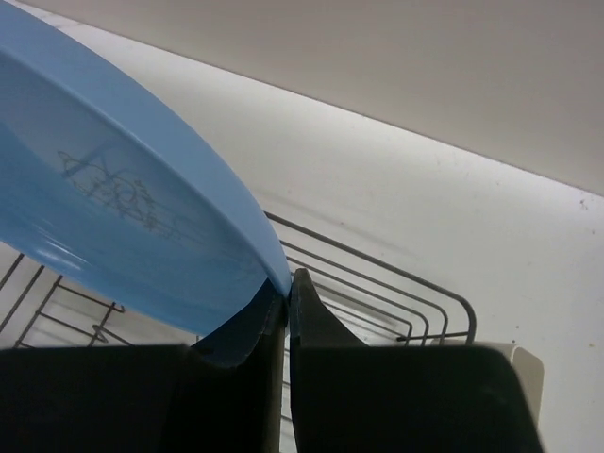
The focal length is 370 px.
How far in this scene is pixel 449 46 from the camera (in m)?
0.380

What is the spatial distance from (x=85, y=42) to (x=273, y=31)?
0.251 meters

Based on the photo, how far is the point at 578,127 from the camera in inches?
17.08

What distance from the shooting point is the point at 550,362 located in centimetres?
44.3

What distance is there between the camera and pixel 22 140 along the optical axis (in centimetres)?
14.3

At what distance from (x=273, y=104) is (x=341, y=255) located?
218 millimetres

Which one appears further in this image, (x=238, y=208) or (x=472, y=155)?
(x=472, y=155)

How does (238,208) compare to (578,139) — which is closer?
(238,208)

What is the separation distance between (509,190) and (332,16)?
32.8 cm

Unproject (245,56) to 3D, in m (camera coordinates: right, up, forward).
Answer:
(-0.072, 0.216, 0.464)

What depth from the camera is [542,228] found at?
49.8 cm

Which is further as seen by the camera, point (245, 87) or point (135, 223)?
point (245, 87)

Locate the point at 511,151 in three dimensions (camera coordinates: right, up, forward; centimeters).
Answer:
(28.0, 10.5, 50.0)

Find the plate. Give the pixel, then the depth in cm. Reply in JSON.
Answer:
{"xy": [123, 208], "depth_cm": 16.3}

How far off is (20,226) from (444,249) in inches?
16.79

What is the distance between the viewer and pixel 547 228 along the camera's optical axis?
1.639 feet

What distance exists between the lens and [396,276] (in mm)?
447

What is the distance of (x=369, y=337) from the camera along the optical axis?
1.376ft
